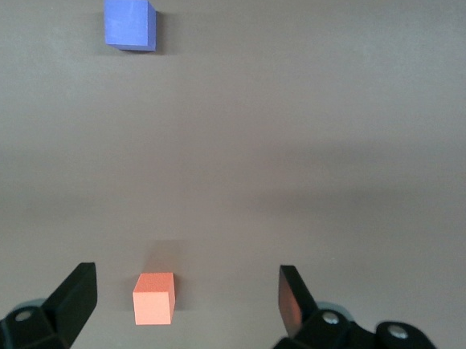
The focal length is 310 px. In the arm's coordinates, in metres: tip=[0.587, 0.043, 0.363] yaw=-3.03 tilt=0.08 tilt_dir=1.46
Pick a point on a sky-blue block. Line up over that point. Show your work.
Sky-blue block: pixel (129, 16)
Spot straight below the gripper: (205, 152)
Gap right in the picture ~ -0.097 m
Gap up in the picture ~ 0.200 m
Picture right, in the arm's axes = (cos(yaw), sin(yaw)) = (cos(-3.03), sin(-3.03)) = (-0.994, -0.111)
Picture up, in the arm's axes = (-sin(yaw), cos(yaw)) = (0.111, -0.994)
Move = gap right * picture right + gap up * picture up = -0.097 * (-0.994, -0.111) + 0.200 * (0.111, -0.994) = (0.119, -0.188) m
New position = tip + move = (0.587, 0.043) + (0.119, -0.188) = (0.706, -0.145) m
Distance to move = sqrt(0.119**2 + (-0.188)**2) = 0.222 m
Lined up before moving (within 0.02 m)? 0.222 >= 0.02, so no
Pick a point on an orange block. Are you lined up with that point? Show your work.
Orange block: pixel (154, 290)
Spot straight below the gripper: (205, 152)
Gap right in the picture ~ -0.090 m
Gap up in the picture ~ -0.227 m
Picture right, in the arm's axes = (cos(yaw), sin(yaw)) = (cos(-3.03), sin(-3.03)) = (-0.994, -0.111)
Picture up, in the arm's axes = (-sin(yaw), cos(yaw)) = (0.111, -0.994)
Move = gap right * picture right + gap up * picture up = -0.090 * (-0.994, -0.111) + (-0.227) * (0.111, -0.994) = (0.064, 0.236) m
New position = tip + move = (0.587, 0.043) + (0.064, 0.236) = (0.651, 0.279) m
Distance to move = sqrt(0.064**2 + 0.236**2) = 0.245 m
Lined up (within 0.02 m)? 0.245 >= 0.02, so no
